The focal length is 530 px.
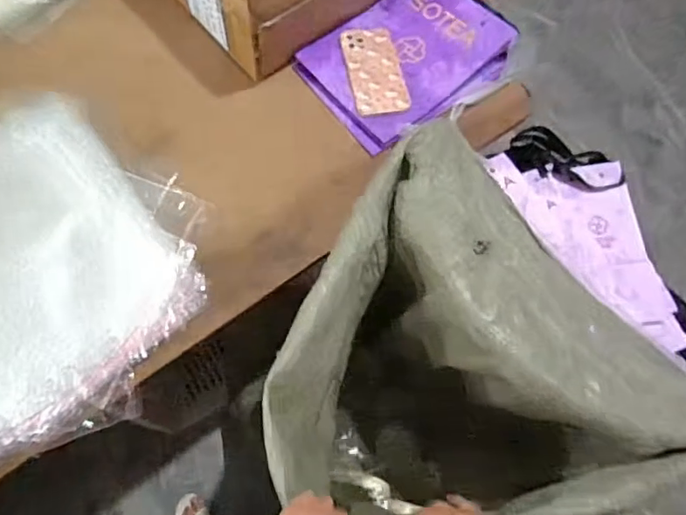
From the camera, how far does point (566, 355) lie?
0.63 meters

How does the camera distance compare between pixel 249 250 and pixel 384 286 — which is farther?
pixel 384 286

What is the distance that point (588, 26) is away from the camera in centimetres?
178.3

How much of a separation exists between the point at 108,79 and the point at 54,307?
375 millimetres

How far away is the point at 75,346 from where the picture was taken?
0.62 m

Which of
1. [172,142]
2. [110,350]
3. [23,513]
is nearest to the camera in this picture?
[110,350]

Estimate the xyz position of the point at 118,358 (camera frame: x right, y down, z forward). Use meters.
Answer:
(-0.277, 0.125, 0.616)

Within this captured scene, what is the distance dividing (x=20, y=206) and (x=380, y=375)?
73.8cm

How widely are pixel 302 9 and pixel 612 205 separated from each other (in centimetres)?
57.1

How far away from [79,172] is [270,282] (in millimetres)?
312

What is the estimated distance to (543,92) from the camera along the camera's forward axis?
148.7 centimetres

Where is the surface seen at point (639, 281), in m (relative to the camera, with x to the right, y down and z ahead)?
(0.437, 0.037, 0.856)

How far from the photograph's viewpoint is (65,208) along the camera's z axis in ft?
2.23

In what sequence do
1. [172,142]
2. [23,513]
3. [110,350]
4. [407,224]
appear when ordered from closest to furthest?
[110,350] < [407,224] < [172,142] < [23,513]

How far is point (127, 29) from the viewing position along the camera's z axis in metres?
0.81

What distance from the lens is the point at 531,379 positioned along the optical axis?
2.007 feet

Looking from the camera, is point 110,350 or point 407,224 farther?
point 407,224

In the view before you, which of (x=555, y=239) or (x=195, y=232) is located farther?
(x=555, y=239)

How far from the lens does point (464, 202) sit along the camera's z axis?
0.69m

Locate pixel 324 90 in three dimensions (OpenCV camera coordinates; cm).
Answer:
(-3.2, -25.4, 80.6)

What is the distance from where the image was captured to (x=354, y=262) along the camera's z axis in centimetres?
66.9

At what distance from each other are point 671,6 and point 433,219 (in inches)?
64.00

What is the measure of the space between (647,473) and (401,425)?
0.50 m
